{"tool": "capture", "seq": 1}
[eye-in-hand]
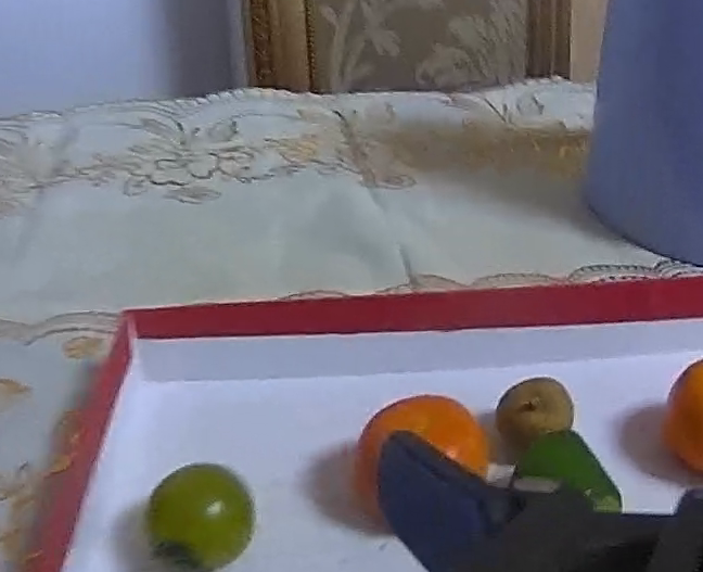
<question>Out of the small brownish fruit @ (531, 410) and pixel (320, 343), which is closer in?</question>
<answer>The small brownish fruit @ (531, 410).</answer>
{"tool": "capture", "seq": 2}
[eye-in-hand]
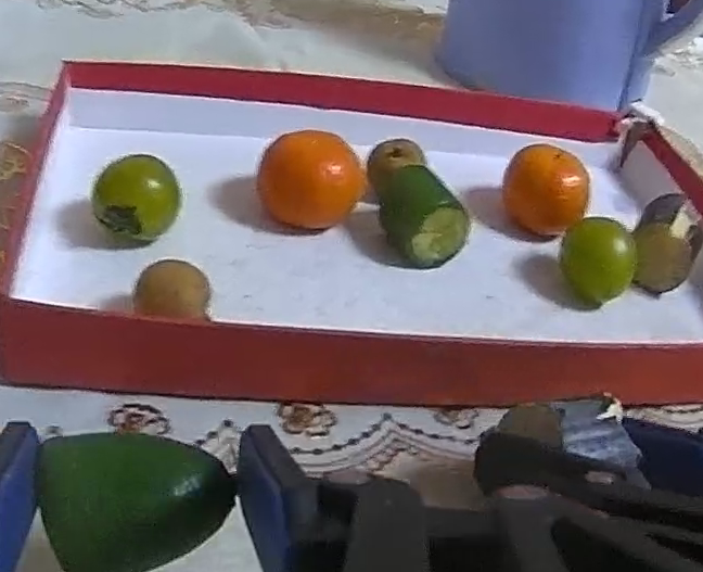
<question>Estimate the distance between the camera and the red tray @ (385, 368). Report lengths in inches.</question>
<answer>Around 10.0 in.</answer>
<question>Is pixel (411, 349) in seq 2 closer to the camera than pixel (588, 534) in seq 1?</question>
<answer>No.</answer>
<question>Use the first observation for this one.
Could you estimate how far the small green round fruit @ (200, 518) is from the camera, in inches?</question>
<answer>Around 9.3 in.</answer>
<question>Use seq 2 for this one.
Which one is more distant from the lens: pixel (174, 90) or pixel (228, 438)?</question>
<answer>Pixel (174, 90).</answer>
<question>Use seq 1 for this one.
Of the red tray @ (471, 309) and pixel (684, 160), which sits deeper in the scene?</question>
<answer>Pixel (684, 160).</answer>
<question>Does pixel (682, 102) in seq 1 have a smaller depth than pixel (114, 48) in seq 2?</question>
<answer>Yes.</answer>
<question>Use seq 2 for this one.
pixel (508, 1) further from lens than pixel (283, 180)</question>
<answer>Yes.</answer>
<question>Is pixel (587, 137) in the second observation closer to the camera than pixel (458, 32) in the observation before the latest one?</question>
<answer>Yes.</answer>
